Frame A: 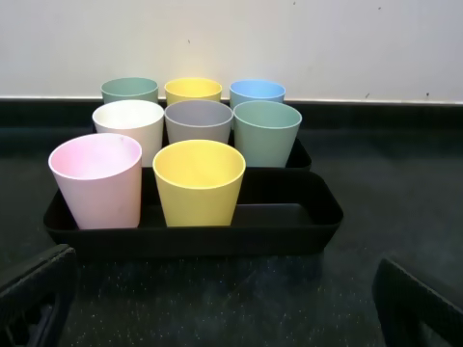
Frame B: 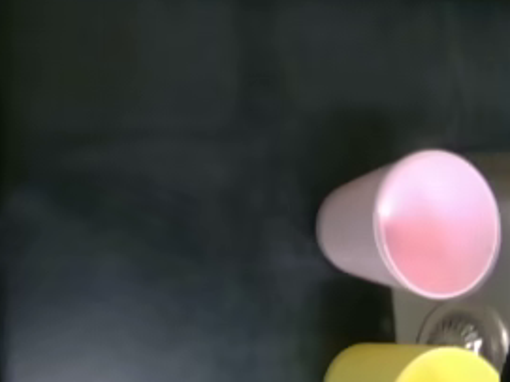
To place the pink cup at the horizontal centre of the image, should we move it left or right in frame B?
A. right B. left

B

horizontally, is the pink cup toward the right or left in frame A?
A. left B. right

A

